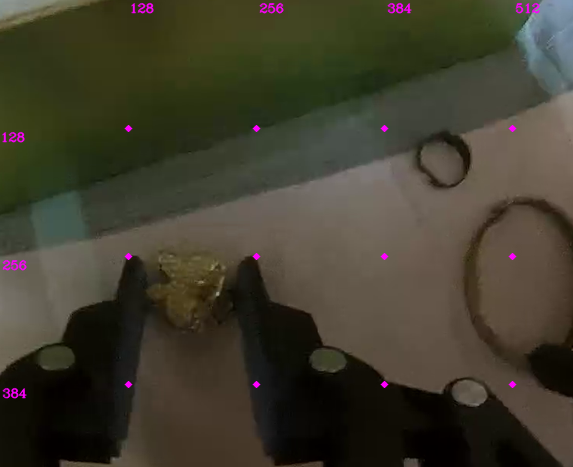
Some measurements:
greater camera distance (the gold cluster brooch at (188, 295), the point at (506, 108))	the point at (506, 108)
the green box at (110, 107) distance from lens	10.1 cm
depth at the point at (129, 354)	9.0 cm
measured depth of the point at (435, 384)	13.5 cm
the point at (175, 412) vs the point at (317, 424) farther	the point at (175, 412)
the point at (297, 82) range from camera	13.1 cm
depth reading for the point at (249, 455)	11.9 cm
